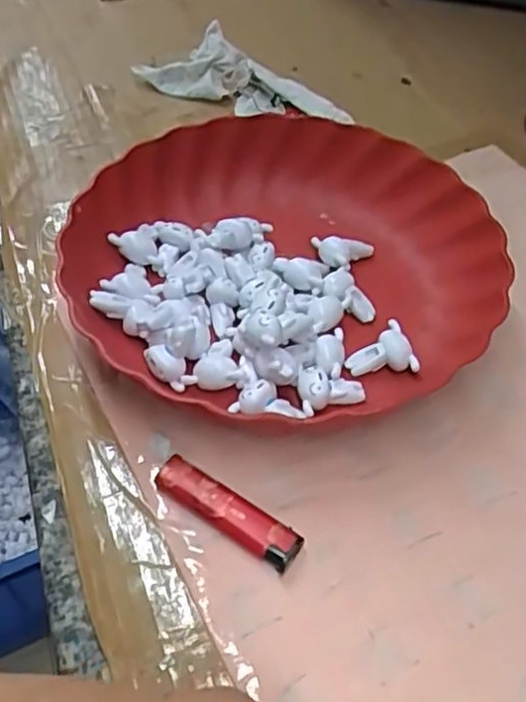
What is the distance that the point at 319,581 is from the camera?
1.005ft

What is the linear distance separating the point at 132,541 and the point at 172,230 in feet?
0.664

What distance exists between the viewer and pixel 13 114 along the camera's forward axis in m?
0.553

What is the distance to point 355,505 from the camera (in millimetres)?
332

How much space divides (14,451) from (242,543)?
0.979 meters

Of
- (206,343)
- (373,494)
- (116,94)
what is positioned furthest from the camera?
(116,94)

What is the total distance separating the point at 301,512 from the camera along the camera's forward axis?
329mm

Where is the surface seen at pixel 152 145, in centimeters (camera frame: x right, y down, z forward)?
(-7.3, -13.4, 44.6)

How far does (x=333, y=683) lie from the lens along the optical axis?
27.8cm

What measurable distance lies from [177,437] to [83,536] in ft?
0.223

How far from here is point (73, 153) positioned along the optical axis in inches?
20.53

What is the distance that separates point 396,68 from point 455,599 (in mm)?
488

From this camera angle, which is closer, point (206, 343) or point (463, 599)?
point (463, 599)

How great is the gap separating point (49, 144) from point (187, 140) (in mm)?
137

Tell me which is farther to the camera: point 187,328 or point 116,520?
point 187,328

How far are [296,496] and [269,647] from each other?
73 mm

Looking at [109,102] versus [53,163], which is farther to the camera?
[109,102]

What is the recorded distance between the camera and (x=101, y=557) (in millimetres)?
310

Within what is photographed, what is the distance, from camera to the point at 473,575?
1.023 feet

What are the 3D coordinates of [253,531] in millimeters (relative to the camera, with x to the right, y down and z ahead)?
(-4, 82, 309)

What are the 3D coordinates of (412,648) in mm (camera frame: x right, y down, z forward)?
(63, 125, 287)

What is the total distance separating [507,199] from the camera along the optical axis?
1.681 feet

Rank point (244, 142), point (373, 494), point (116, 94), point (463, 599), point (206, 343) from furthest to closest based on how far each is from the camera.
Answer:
point (116, 94) > point (244, 142) > point (206, 343) > point (373, 494) > point (463, 599)
